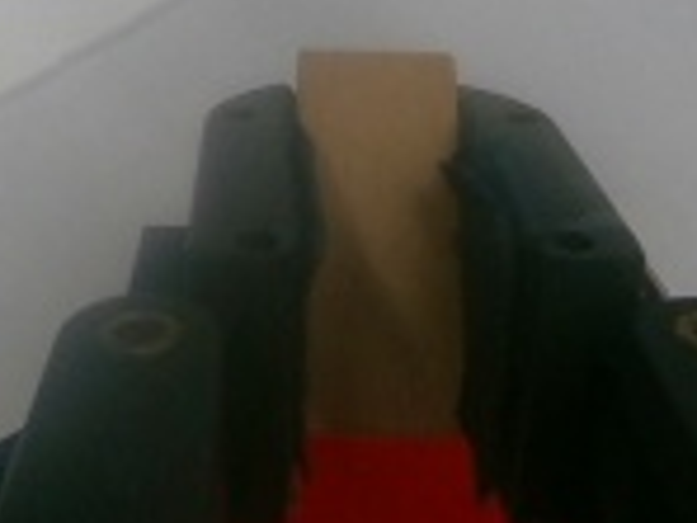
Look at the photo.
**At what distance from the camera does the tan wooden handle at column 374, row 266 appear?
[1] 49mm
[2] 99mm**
[2] 99mm

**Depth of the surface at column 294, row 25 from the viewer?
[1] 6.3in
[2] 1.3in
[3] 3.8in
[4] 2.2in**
[1] 6.3in

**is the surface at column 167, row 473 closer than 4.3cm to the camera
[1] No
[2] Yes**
[1] No

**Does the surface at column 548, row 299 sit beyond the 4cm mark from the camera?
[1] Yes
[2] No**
[1] Yes

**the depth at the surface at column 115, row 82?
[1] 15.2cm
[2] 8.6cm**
[1] 15.2cm

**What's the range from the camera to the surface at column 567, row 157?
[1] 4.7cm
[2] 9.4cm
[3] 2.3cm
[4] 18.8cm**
[2] 9.4cm

